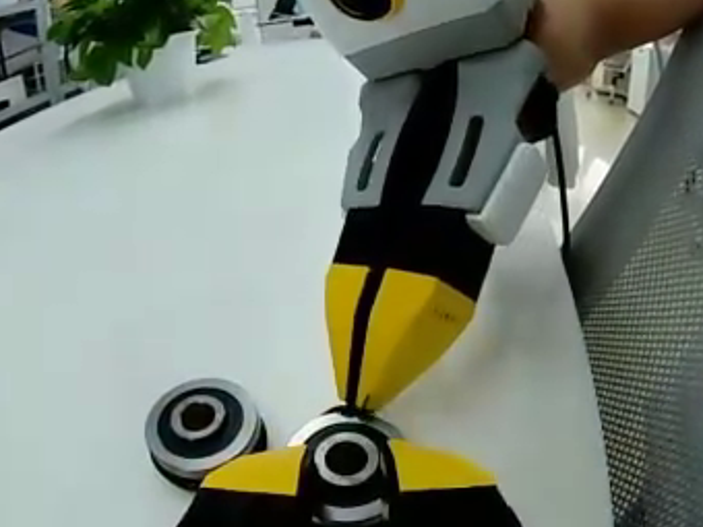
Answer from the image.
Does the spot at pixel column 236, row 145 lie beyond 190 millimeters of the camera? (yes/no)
Yes.

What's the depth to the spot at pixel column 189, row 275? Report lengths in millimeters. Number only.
245

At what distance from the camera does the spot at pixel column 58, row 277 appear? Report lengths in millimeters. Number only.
250

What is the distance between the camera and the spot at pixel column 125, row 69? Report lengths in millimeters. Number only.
675

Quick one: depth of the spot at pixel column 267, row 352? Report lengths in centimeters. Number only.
19.1

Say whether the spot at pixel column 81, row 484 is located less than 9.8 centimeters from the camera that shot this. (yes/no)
No.

